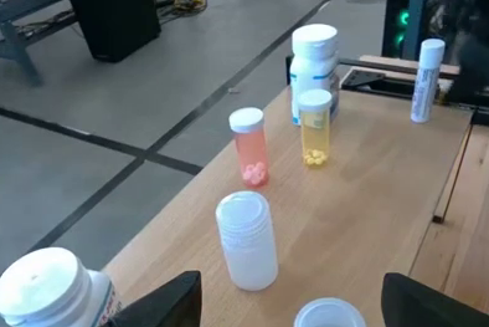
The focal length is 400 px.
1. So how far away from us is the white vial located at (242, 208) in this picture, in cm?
It's about 23.4 cm away.
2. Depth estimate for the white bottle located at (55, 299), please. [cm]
The white bottle located at (55, 299) sits about 17.4 cm away.
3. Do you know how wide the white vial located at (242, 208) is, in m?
That'd be about 0.032 m.
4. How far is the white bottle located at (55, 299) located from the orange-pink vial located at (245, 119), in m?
That's roughly 0.189 m.
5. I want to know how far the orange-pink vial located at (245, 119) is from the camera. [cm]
I'd say 30.6 cm.
